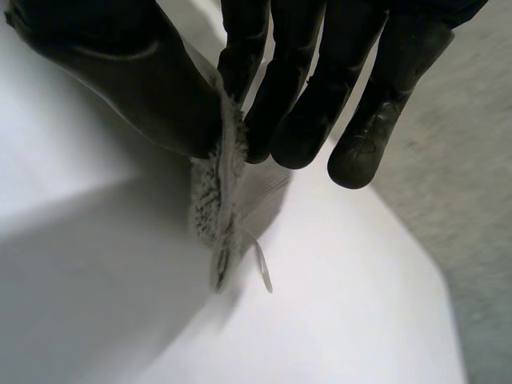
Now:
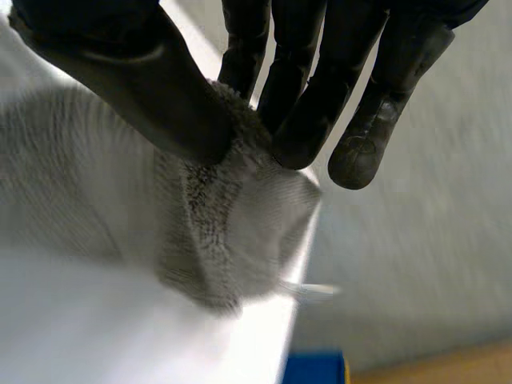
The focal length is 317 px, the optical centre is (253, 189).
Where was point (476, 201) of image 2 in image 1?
out of view
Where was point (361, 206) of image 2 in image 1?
[493, 303]
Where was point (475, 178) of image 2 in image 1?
out of view
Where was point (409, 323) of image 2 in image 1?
out of view
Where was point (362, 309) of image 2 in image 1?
out of view
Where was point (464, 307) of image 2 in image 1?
out of view
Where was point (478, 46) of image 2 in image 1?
out of view
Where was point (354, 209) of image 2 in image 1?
[485, 306]
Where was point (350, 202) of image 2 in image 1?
[479, 297]
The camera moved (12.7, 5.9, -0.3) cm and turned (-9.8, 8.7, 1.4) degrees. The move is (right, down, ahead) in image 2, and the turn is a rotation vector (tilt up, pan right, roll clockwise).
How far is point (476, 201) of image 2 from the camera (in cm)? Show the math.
Match in image 1: out of view, so can't triangulate
Depth by eye ≈ 59.9 cm
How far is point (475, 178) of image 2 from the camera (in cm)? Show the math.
Match in image 1: out of view, so can't triangulate
Depth by eye ≈ 58.3 cm
